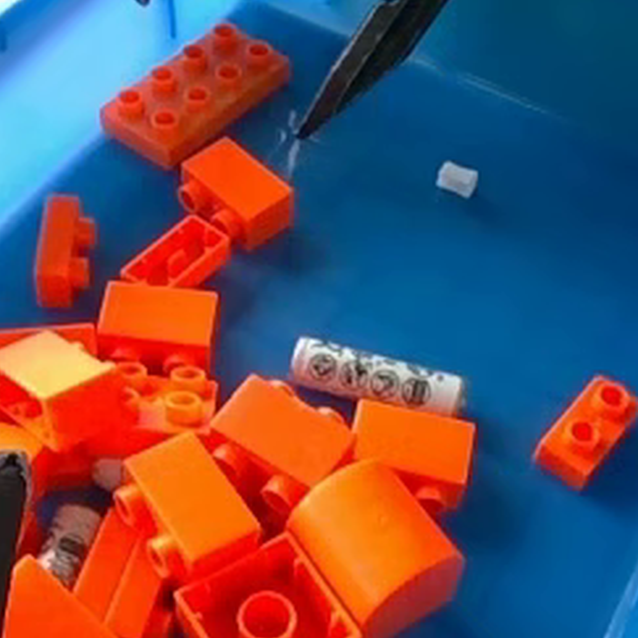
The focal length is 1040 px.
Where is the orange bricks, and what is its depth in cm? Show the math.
Location: (240, 513)
Endpoints: (147, 453), (220, 565)
Apparent size = √((220 - 147)² + (565 - 453)²) = 134 px
Actual size ≈ 3.0 cm
Distance from the camera = focal length · actual size / apparent size = 1040 · 3.0 / 134 = 23.3 cm
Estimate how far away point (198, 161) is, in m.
0.290
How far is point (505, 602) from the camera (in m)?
0.239
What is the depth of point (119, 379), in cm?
23.2
